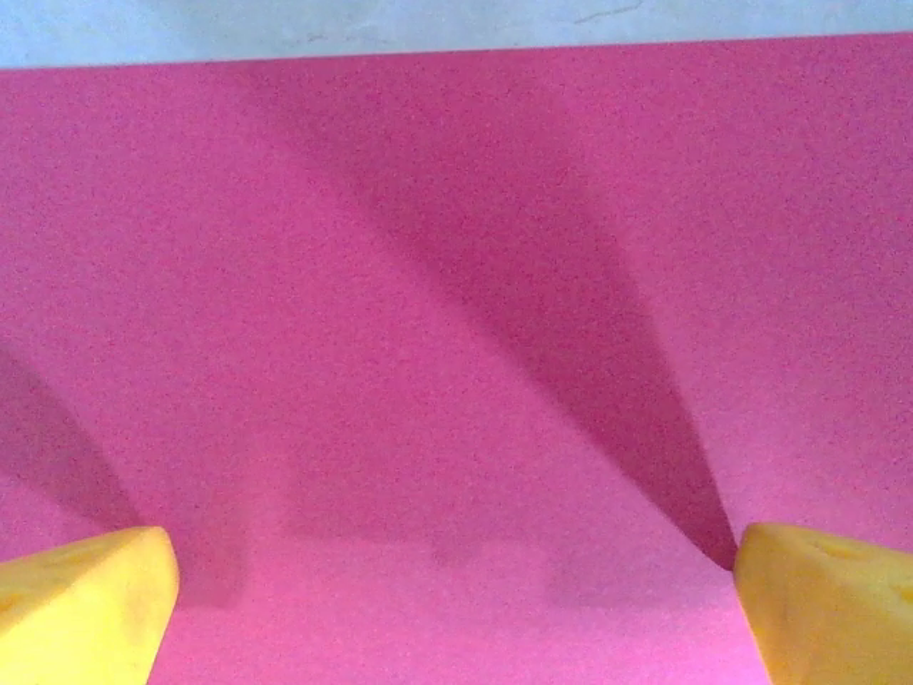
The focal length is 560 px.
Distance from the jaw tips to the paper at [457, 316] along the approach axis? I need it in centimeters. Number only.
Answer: 1.3
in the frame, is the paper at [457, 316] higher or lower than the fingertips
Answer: higher
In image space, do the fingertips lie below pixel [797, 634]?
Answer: no
